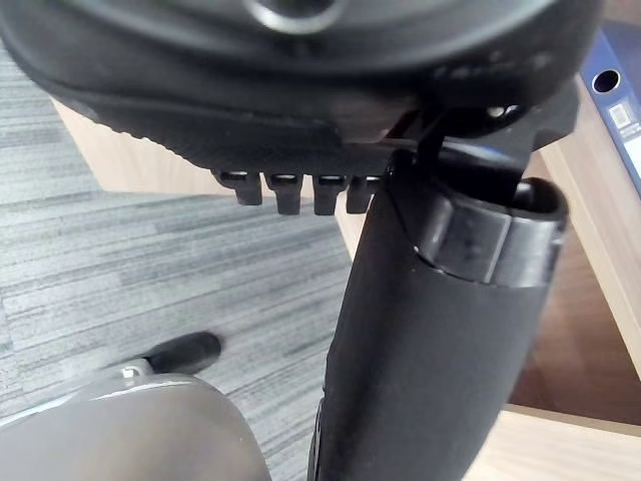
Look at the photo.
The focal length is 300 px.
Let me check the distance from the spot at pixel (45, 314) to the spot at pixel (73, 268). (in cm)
That's roughly 8.0 cm.
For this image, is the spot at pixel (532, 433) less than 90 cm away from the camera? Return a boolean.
True
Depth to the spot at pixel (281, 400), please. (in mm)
I'd say 575 mm.
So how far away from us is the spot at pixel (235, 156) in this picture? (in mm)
The depth is 69 mm.
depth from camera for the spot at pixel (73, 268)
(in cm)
Looks like 50.0 cm.
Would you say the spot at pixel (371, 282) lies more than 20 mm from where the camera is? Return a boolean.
True
